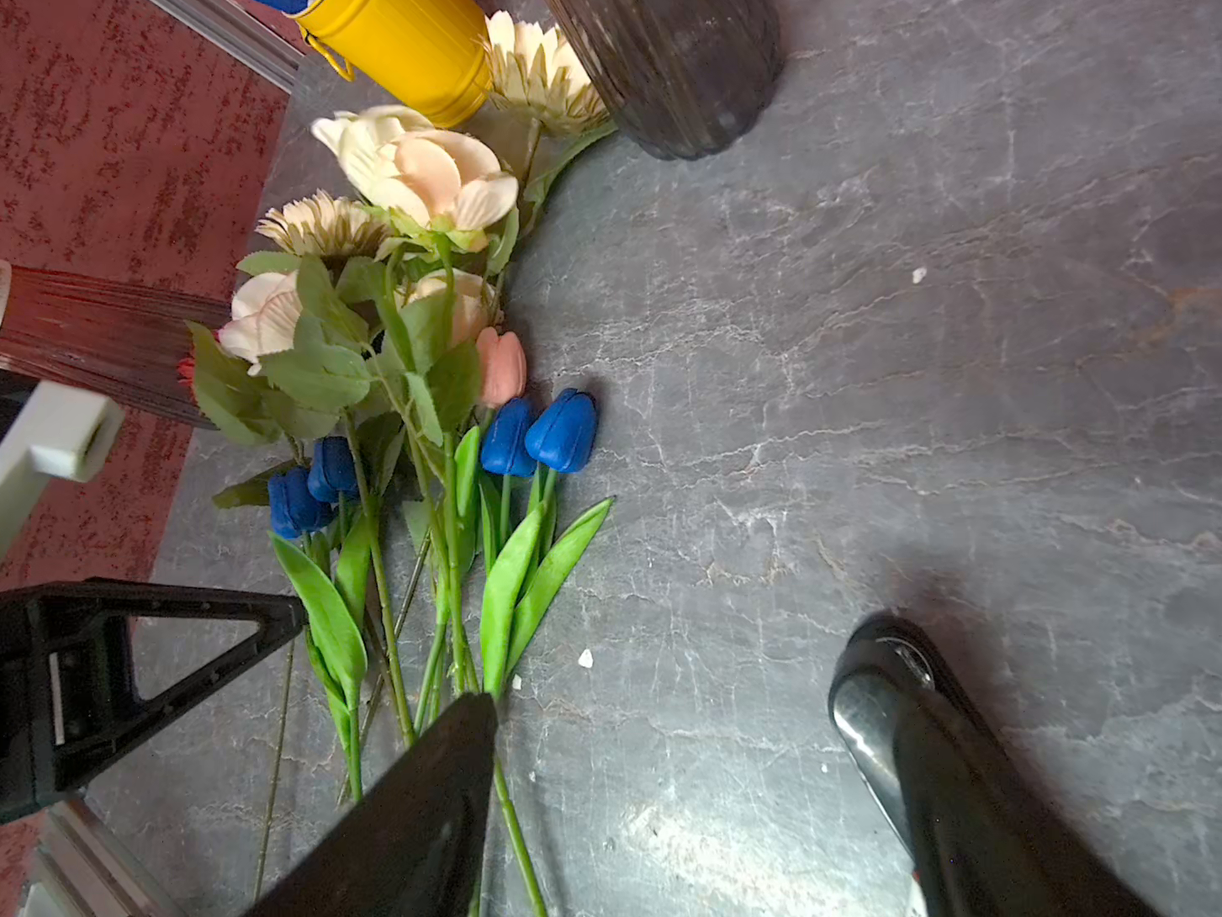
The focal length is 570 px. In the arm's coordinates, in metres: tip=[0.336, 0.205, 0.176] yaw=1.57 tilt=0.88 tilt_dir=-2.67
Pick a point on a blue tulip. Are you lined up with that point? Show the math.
Blue tulip: at (559, 439)
Going straight down, the gripper lands at: (845, 663)
Error right in the image ≈ -0.150 m
Error up in the image ≈ 0.091 m
Image right, in the arm's axes = (cos(yaw), sin(yaw)) = (cos(1.57), sin(1.57)) = (0.001, 1.000)
Image up, in the arm's axes = (-sin(yaw), cos(yaw)) = (-1.000, 0.001)
Move = error right * image right + error up * image up = -0.150 * (0.001, 1.000) + 0.091 * (-1.000, 0.001) = (-0.091, -0.150) m
Target = tip + move = (0.336, 0.205) + (-0.091, -0.150) = (0.245, 0.055) m
Distance to move = sqrt((-0.091)^2 + (-0.150)^2) = 0.175 m
Lined up (within 0.02 m)? 0.175 >= 0.02, so no
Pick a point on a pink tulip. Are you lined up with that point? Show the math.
Pink tulip: at (504, 358)
Going straight down, the gripper lands at: (845, 663)
Error right in the image ≈ -0.202 m
Error up in the image ≈ 0.145 m
Image right, in the arm's axes = (cos(yaw), sin(yaw)) = (cos(1.57), sin(1.57)) = (0.001, 1.000)
Image up, in the arm's axes = (-sin(yaw), cos(yaw)) = (-1.000, 0.001)
Move = error right * image right + error up * image up = -0.202 * (0.001, 1.000) + 0.145 * (-1.000, 0.001) = (-0.145, -0.202) m
Target = tip + move = (0.336, 0.205) + (-0.145, -0.202) = (0.191, 0.003) m
Distance to move = sqrt((-0.145)^2 + (-0.202)^2) = 0.249 m
Lined up (within 0.02 m)? 0.249 >= 0.02, so no
